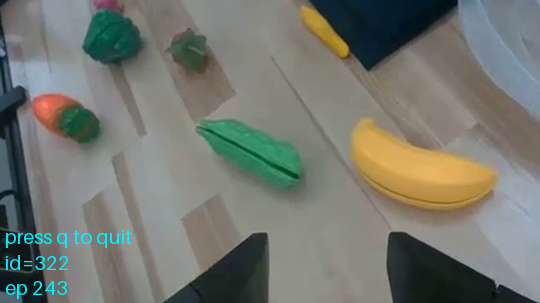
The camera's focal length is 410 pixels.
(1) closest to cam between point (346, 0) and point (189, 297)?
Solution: point (189, 297)
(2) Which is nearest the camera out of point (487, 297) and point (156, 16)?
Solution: point (487, 297)
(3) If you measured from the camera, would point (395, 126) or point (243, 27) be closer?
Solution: point (395, 126)
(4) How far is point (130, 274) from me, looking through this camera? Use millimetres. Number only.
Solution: 332
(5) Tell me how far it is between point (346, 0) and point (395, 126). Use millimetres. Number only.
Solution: 122
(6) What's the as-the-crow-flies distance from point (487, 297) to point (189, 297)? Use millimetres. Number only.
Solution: 50
